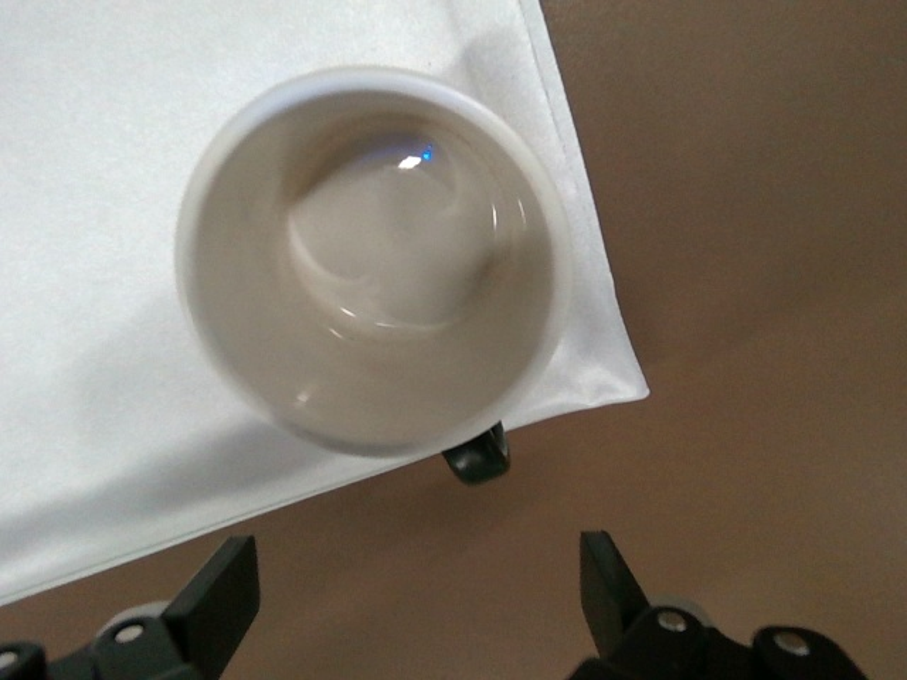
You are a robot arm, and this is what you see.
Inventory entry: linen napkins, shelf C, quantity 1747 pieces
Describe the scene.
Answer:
A mug with a pale interior and a dark handle sits on a white cloth, seen from above. The cloth covers part of a brown surface. Two black gripper jaws reach in from the bottom edge.
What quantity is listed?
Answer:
1747 pieces
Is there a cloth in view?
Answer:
Yes, a white cloth is spread over part of the brown surface.
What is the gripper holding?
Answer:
The gripper isn't holding anything; its jaws are open and empty.
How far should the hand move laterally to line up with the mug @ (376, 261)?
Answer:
Left: 20 millimetres
